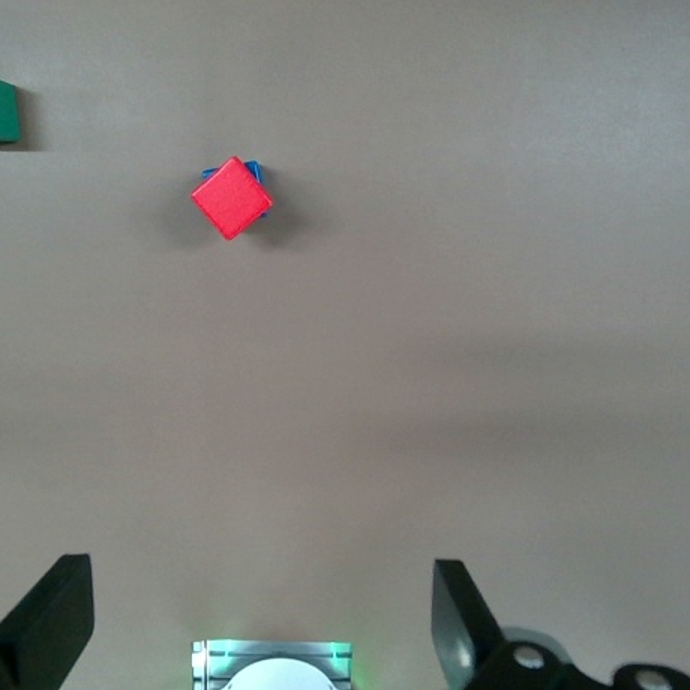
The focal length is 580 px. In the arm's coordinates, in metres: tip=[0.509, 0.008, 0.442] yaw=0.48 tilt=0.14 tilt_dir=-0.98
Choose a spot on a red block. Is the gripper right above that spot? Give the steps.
Red block: at (231, 198)
Spot straight below the gripper: (284, 312)
Error right in the picture ≈ -0.039 m
Error up in the picture ≈ 0.112 m
Picture right, in the arm's axes = (cos(yaw), sin(yaw)) = (cos(0.48), sin(0.48)) = (0.887, 0.462)
Picture up, in the arm's axes = (-sin(yaw), cos(yaw)) = (-0.462, 0.887)
Move = error right * picture right + error up * picture up = -0.039 * (0.887, 0.462) + 0.112 * (-0.462, 0.887) = (-0.086, 0.081) m
Target = tip + move = (0.509, 0.008) + (-0.086, 0.081) = (0.423, 0.089) m
Distance to move = sqrt((-0.086)^2 + 0.081^2) = 0.118 m
Lined up (within 0.02 m)? 0.118 >= 0.02, so no
